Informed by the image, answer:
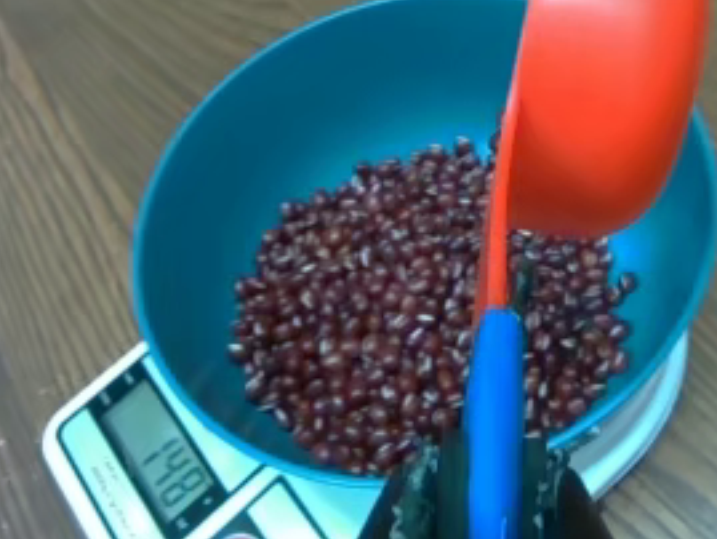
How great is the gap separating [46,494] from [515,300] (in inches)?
7.43

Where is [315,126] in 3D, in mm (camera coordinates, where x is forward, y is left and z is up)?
(318, 14, 52)

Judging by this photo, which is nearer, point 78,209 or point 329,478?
point 329,478

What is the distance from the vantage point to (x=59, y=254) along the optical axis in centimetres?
40.6

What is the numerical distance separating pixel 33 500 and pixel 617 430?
0.702 feet

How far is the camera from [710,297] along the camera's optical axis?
1.052ft

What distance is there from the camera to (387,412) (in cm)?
26.5

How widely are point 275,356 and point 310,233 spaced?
0.170 feet

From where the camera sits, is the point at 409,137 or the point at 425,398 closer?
the point at 425,398

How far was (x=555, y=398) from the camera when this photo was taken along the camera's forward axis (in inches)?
10.46

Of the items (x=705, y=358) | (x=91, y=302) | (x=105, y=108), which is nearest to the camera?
(x=705, y=358)

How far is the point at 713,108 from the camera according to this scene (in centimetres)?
36.6

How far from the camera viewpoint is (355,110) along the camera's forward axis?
0.320 metres

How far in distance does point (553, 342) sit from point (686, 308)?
0.226 feet

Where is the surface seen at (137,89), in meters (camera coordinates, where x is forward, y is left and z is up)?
(0.451, 0.108, 0.091)

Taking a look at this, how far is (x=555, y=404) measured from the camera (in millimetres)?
265

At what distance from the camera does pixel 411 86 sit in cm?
31.5

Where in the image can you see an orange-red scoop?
(609, 49)
